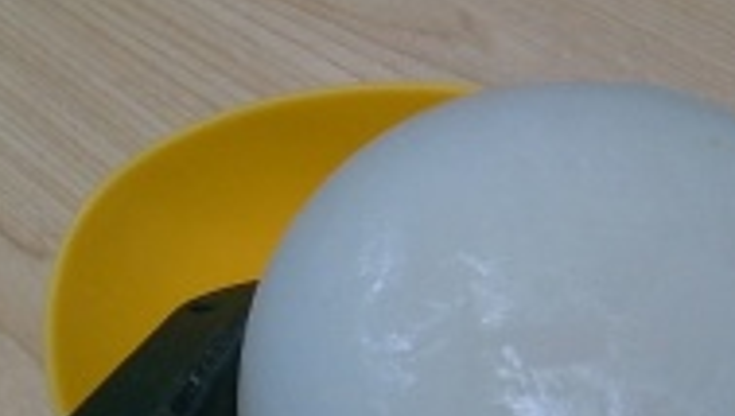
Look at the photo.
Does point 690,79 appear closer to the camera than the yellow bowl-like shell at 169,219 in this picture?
no

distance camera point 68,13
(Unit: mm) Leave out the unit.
217

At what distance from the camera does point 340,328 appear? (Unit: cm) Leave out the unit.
7.4

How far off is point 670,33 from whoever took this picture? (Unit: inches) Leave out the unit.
7.0

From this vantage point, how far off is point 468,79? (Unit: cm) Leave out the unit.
18.3

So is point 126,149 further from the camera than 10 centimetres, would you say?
yes

